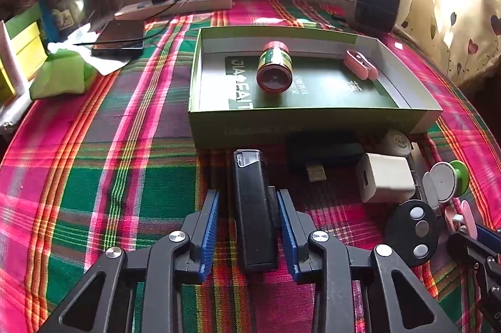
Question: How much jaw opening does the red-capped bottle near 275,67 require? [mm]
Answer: 30 mm

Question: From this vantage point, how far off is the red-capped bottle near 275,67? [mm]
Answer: 171 mm

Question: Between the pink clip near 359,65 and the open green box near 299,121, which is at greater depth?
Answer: the pink clip

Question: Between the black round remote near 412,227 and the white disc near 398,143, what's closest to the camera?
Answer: the black round remote

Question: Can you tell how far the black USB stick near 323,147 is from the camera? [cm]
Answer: 14.0 cm

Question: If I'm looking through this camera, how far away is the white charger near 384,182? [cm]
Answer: 11.5 cm

